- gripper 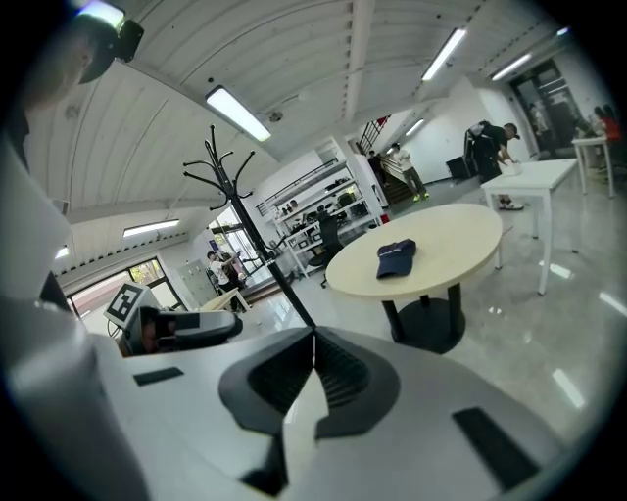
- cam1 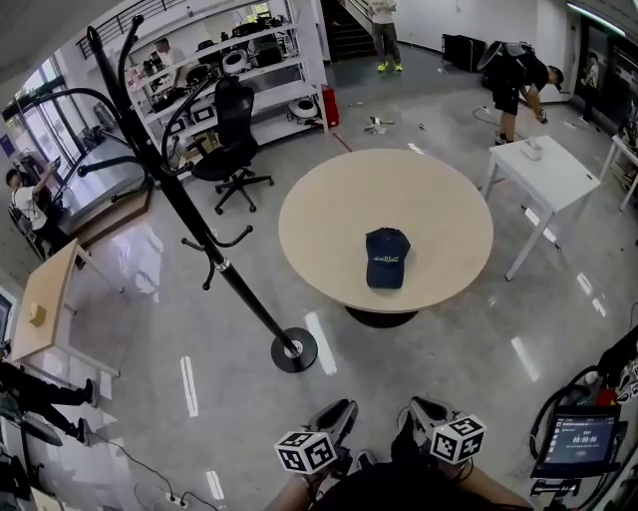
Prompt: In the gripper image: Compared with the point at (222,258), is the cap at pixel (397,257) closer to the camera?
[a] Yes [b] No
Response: a

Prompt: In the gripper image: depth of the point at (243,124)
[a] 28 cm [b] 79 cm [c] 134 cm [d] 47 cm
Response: c

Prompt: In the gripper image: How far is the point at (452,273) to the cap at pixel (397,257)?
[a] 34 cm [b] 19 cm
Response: b

